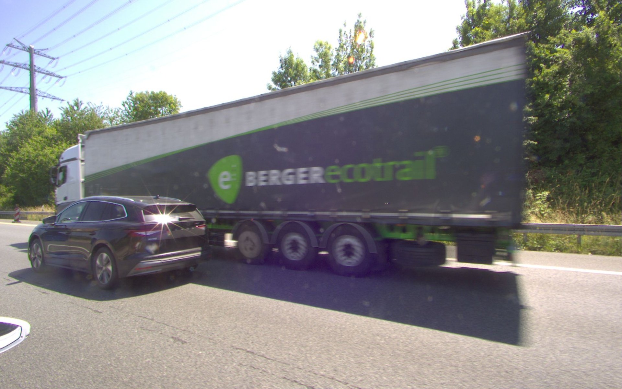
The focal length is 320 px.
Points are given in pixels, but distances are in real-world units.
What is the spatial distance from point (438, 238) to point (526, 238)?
1373 millimetres

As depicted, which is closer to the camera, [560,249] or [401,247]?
[401,247]

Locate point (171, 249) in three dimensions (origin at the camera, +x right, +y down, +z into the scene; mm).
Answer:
(-2440, 825, 5539)

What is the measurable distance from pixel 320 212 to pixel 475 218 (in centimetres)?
286

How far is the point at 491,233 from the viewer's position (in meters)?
5.96

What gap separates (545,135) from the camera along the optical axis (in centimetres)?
467

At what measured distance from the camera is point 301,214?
673 cm

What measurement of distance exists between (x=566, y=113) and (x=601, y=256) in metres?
7.45

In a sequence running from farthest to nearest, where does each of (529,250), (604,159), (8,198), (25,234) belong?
(8,198) > (25,234) > (604,159) > (529,250)

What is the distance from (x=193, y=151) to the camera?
8.64m

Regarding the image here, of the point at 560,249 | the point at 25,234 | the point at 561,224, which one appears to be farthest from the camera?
the point at 25,234

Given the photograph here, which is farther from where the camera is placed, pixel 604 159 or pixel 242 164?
pixel 604 159

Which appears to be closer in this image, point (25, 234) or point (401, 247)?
point (401, 247)

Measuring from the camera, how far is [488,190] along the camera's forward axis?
199 inches

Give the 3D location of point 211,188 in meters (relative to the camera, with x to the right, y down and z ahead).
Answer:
(-2.58, -0.29, 8.23)

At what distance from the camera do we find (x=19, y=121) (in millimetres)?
51107

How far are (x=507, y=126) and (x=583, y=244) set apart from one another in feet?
23.7

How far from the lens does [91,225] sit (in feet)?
19.2

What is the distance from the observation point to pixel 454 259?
18.0 feet

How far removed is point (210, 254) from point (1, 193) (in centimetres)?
5816

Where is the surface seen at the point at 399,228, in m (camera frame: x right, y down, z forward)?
(1.76, 0.53, 6.37)

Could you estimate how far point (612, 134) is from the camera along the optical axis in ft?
44.3

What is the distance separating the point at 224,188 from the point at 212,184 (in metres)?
0.50
